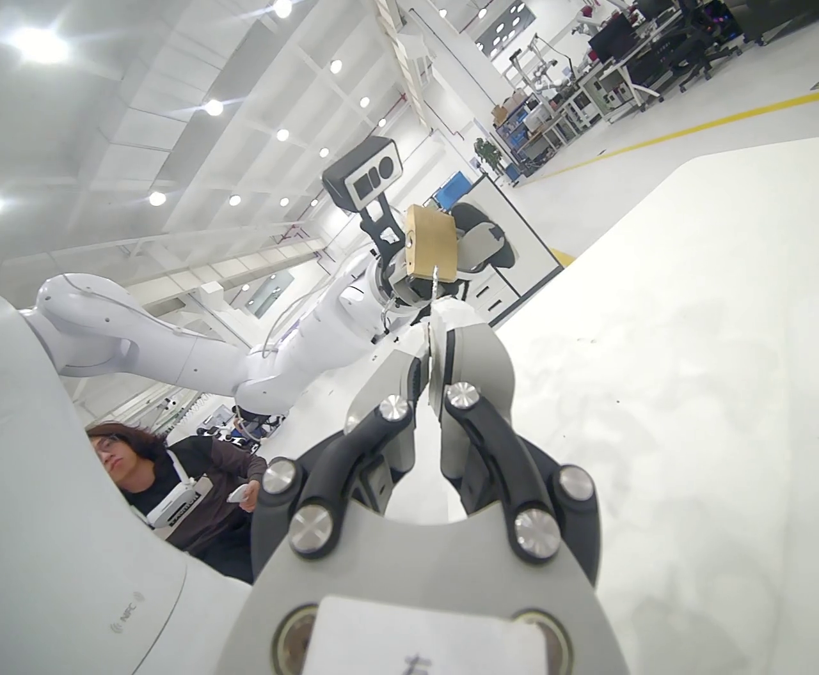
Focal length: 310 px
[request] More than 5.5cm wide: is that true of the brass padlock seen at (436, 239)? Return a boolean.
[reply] False
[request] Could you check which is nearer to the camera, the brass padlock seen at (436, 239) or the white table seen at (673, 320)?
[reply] brass padlock
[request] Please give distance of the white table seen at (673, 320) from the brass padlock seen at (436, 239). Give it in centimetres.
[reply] 24.9
